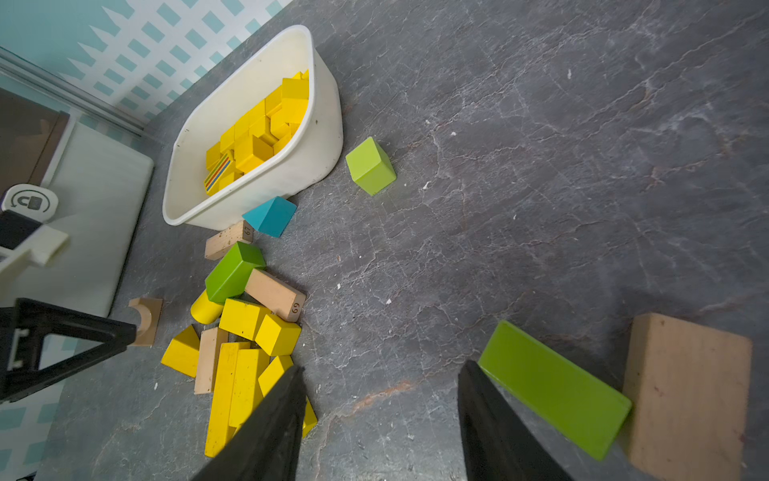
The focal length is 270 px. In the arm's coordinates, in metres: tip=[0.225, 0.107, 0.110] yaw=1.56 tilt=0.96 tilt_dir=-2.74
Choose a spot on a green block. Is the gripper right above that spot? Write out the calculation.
Green block: at (578, 403)
Where the gripper would land: (457, 369)
Gap right in the image ≈ 0.061 m
Gap up in the image ≈ -0.009 m
Image right, in the arm's axes = (cos(yaw), sin(yaw)) = (cos(1.56), sin(1.56)) = (0.011, 1.000)
Image up, in the arm's axes = (-sin(yaw), cos(yaw)) = (-1.000, 0.011)
Move = gap right × image right + gap up × image up = 0.061 × (0.011, 1.000) + (-0.009) × (-1.000, 0.011) = (0.010, 0.061) m
New position = tip + move = (0.225, 0.107) + (0.010, 0.061) = (0.235, 0.168) m
Distance to move = √(0.010² + 0.061²) = 0.062 m
Lined up (within 0.02 m)? 0.062 ≥ 0.02, so no
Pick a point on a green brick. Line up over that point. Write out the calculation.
Green brick: at (228, 277)
Where the gripper would land: (457, 369)
Gap right in the image ≈ -0.226 m
Gap up in the image ≈ 0.075 m
Image right, in the arm's axes = (cos(yaw), sin(yaw)) = (cos(1.56), sin(1.56)) = (0.011, 1.000)
Image up, in the arm's axes = (-sin(yaw), cos(yaw)) = (-1.000, 0.011)
Move = gap right × image right + gap up × image up = -0.226 × (0.011, 1.000) + 0.075 × (-1.000, 0.011) = (-0.077, -0.225) m
New position = tip + move = (0.225, 0.107) + (-0.077, -0.225) = (0.148, -0.118) m
Distance to move = √((-0.077)² + (-0.225)²) = 0.238 m
Lined up already (within 0.02 m)? 0.238 ≥ 0.02, so no
